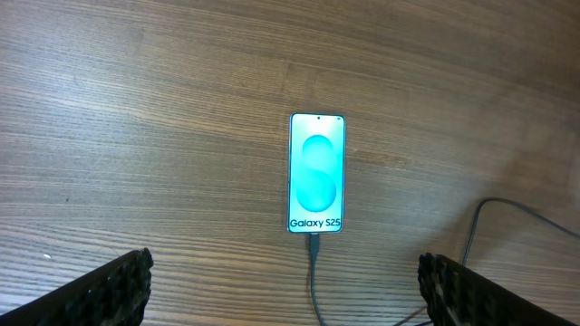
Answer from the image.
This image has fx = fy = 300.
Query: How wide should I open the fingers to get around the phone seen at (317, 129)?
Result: 2.7 inches
